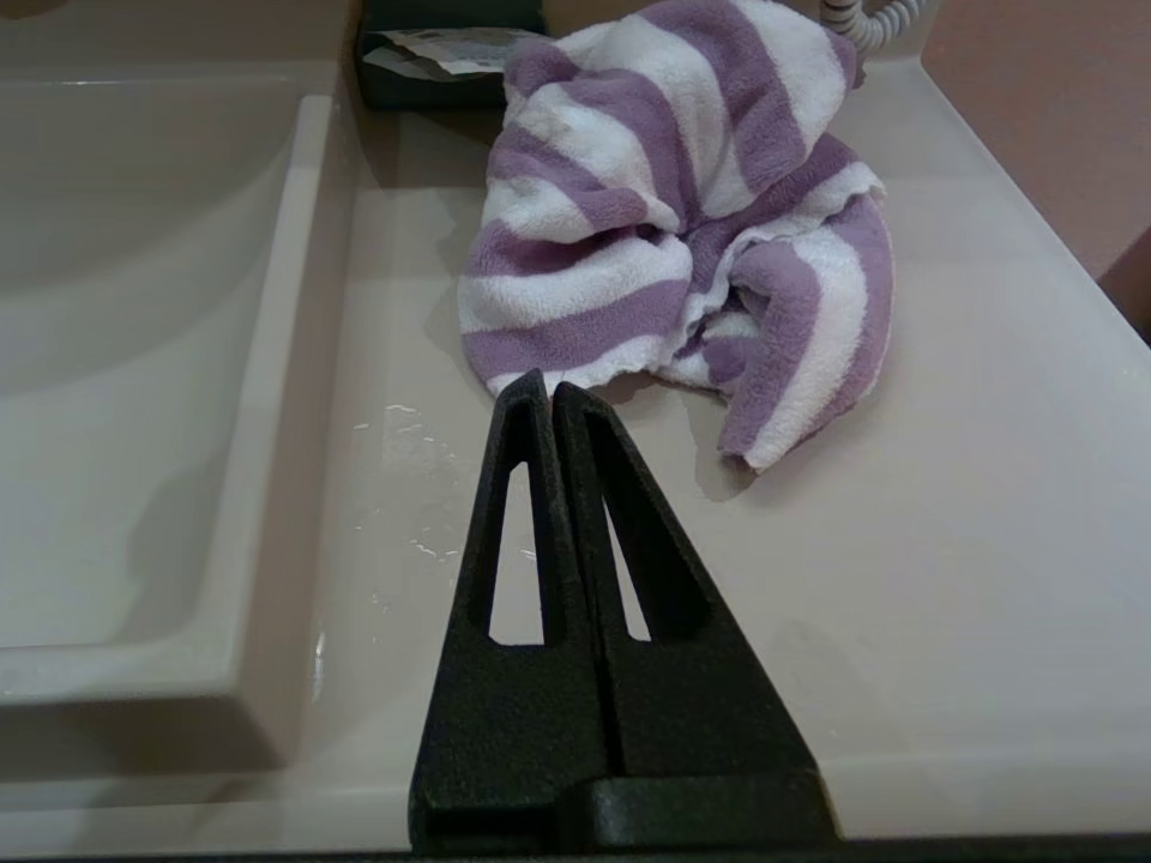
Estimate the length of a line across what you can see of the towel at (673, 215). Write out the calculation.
True size ~ 16.6 cm
Edge pixels: (489, 175), (893, 263)
Size in the image = sqrt((893 - 489)**2 + (263 - 175)**2) = 413 px
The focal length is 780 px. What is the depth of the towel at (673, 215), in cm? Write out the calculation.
Depth = focal length * true size / size in the image = 780 * 16.6 / 413 = 31.4 cm
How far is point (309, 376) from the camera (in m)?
0.292
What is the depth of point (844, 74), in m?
0.294
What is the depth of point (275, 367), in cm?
26.6
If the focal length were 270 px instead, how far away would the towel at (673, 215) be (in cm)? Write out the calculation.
Depth = focal length * true size / size in the image = 270 * 16.6 / 413 = 10.9 cm
